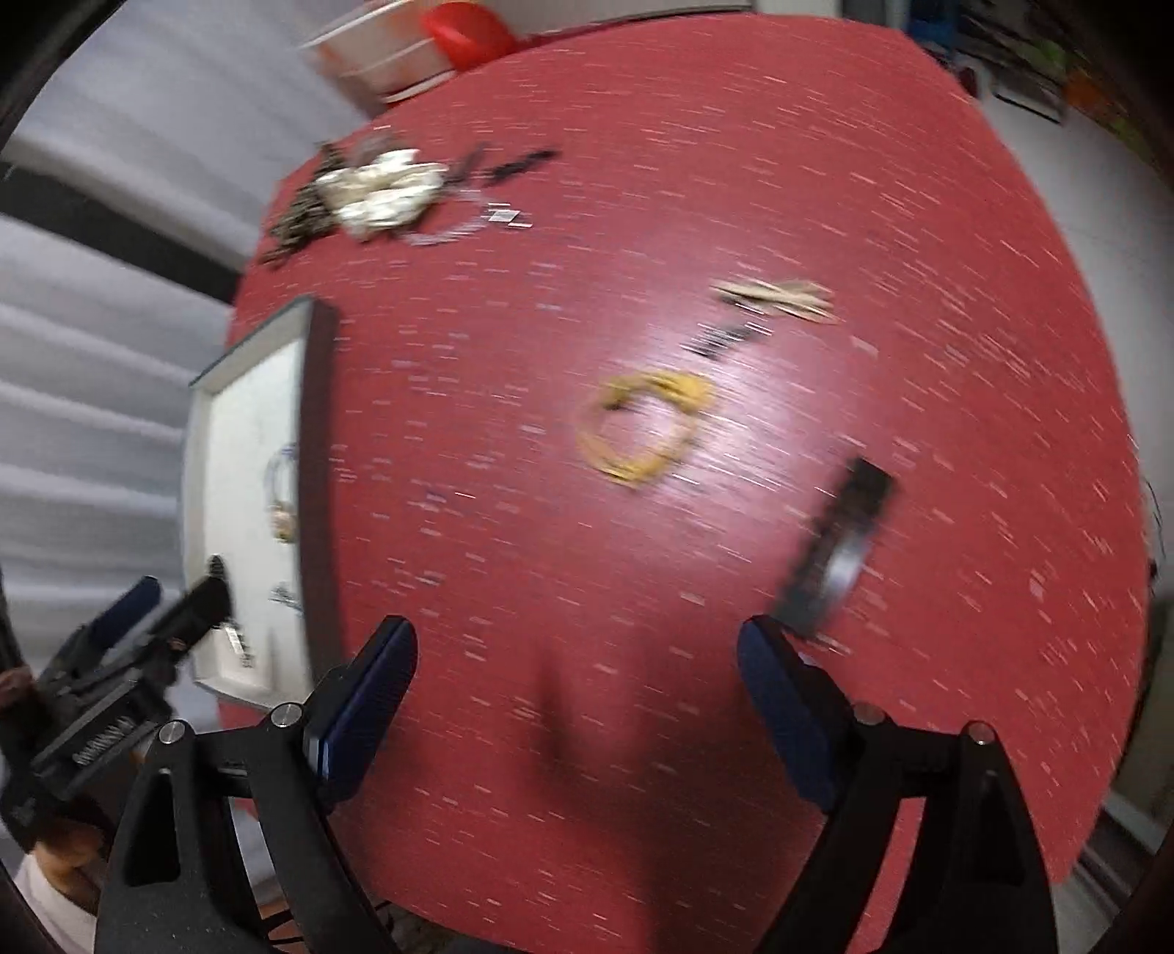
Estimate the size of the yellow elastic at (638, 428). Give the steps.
Real size: about 5.6 cm
Edge pixels: (613, 478), (668, 370)
Apparent size = sqrt((668 - 613)^2 + (478 - 370)^2) = 121 px
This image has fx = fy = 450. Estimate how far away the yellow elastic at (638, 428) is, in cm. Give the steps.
Depth = focal length * real size / apparent size = 450 * 5.6 / 121 = 20.8 cm
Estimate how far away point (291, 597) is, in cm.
26.5
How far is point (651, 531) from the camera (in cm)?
19.8
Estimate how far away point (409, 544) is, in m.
0.239
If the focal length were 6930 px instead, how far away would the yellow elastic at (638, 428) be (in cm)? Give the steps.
Depth = focal length * real size / apparent size = 6930 * 5.6 / 121 = 320.7 cm
